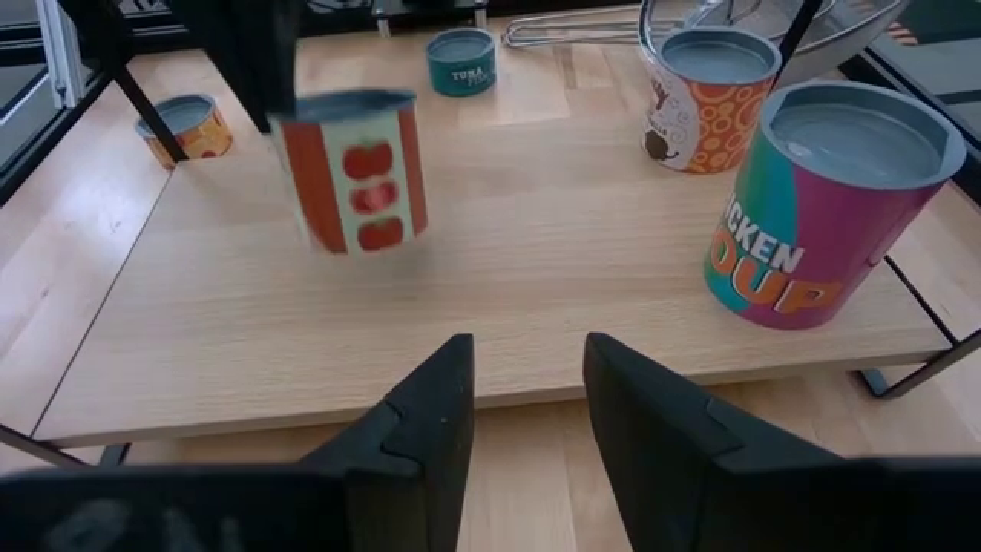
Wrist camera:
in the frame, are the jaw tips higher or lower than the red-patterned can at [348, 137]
Lower.

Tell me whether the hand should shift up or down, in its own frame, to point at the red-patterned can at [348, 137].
up

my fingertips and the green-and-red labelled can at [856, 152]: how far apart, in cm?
16.0

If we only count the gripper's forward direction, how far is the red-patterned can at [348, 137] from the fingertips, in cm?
10.7

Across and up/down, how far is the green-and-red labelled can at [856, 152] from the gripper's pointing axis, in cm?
12.6 to the right; 3.5 up

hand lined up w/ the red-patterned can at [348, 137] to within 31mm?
No.

